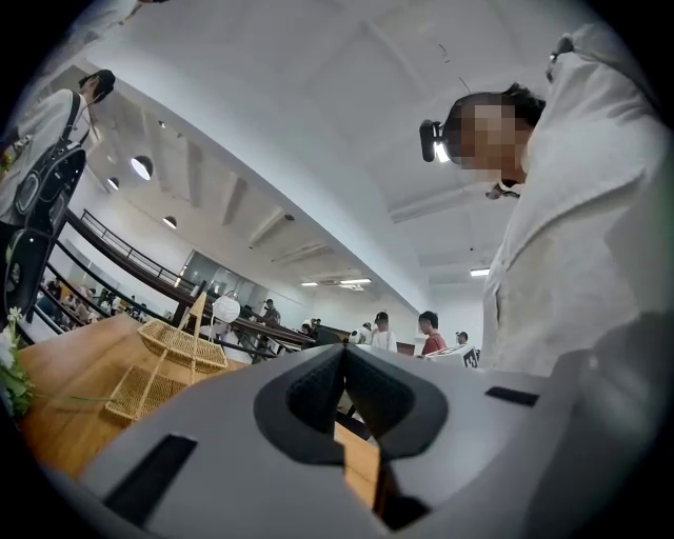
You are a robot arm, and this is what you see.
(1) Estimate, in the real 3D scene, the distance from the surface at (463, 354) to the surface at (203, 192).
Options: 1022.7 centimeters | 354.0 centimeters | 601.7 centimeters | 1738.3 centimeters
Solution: 601.7 centimeters
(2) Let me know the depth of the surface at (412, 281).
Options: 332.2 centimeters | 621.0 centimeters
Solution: 332.2 centimeters
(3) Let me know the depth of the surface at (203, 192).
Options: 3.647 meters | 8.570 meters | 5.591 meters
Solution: 3.647 meters
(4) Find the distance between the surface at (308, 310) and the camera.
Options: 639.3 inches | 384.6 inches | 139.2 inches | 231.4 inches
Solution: 231.4 inches
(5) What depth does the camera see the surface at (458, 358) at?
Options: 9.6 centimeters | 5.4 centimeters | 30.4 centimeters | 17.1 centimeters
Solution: 17.1 centimeters
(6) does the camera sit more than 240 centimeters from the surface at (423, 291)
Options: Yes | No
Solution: Yes
